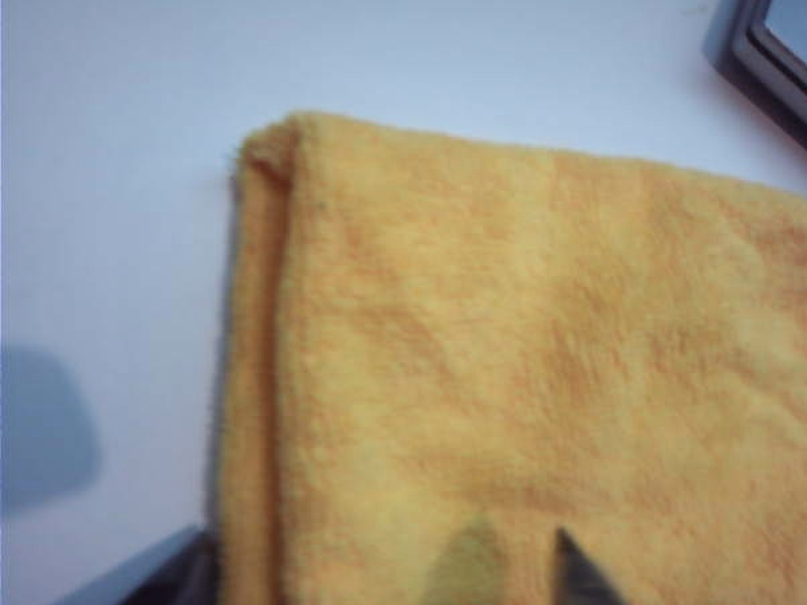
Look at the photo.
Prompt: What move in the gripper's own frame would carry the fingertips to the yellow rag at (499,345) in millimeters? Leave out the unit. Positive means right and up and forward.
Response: +21, +12, +41

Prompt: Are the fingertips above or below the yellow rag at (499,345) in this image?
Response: below

